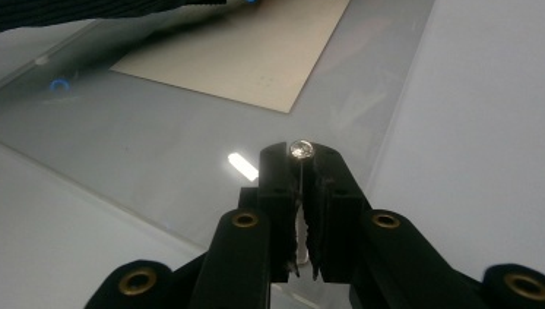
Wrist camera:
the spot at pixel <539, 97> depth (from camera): 18.2cm
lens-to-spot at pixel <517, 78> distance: 19.3cm
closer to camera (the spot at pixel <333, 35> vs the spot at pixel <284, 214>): the spot at pixel <284, 214>
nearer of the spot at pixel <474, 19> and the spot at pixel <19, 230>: the spot at pixel <19, 230>
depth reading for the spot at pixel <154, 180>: 16.1cm
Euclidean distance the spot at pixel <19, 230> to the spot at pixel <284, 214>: 14.2cm
